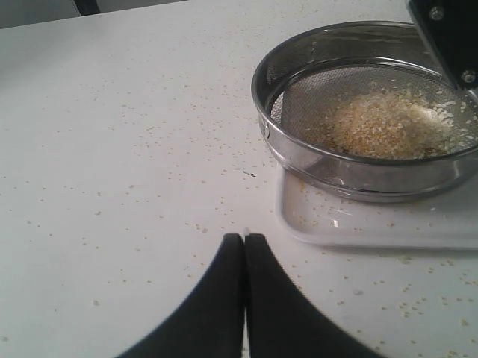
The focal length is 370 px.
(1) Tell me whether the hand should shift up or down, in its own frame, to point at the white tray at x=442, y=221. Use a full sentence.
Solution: In the gripper's own frame, the vertical direction toward the white tray at x=442, y=221 is down.
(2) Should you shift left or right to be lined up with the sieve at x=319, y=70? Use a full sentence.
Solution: In this image, the sieve at x=319, y=70 sits on the gripper's right.
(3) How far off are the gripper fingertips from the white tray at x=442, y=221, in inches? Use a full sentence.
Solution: The distance from the fingertips to the white tray at x=442, y=221 is 8.0in.
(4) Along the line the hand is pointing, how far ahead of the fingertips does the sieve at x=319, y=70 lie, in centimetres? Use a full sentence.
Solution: Along where the gripper points, the separation between its tips and the sieve at x=319, y=70 is 29.9cm.
